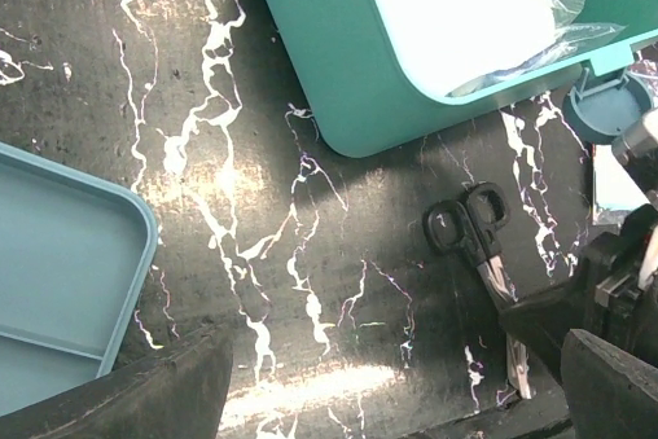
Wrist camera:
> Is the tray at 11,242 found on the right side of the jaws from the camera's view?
No.
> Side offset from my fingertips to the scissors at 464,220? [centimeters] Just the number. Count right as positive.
+4.2
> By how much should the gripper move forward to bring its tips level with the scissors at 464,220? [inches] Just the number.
6.9
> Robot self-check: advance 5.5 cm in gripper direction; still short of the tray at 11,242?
Yes.
